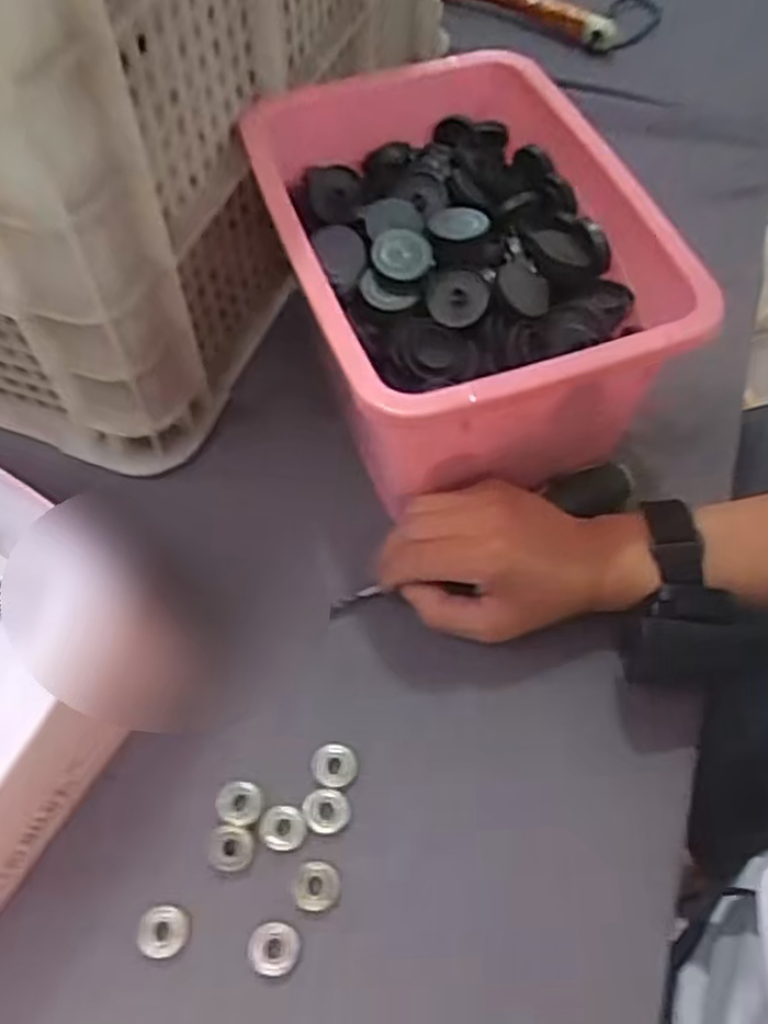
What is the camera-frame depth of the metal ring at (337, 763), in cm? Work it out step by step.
Opposite edges: (310, 765), (358, 765)
Real span across the line of sight ≈ 2.4 cm
Span in pixels = 358 − 310 = 48 px
Focal length ≈ 790 px
Depth = focal length × real span ÷ span in pixels = 790 × 2.4 ÷ 48 = 39.5 cm
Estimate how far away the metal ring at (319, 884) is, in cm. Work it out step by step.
Opposite edges: (316, 860), (316, 914)
Real span across the line of sight ≈ 2.5 cm
Span in pixels = 914 − 860 = 54 px
Depth = focal length × real span ÷ span in pixels = 790 × 2.5 ÷ 54 = 36.6 cm
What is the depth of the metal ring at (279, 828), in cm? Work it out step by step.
Opposite edges: (257, 829), (307, 829)
Real span across the line of sight ≈ 2.4 cm
Span in pixels = 307 − 257 = 50 px
Depth = focal length × real span ÷ span in pixels = 790 × 2.4 ÷ 50 = 37.9 cm
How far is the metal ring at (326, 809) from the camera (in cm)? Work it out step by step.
Opposite edges: (302, 812), (351, 812)
Real span across the line of sight ≈ 2.4 cm
Span in pixels = 351 − 302 = 49 px
Depth = focal length × real span ÷ span in pixels = 790 × 2.4 ÷ 49 = 38.7 cm
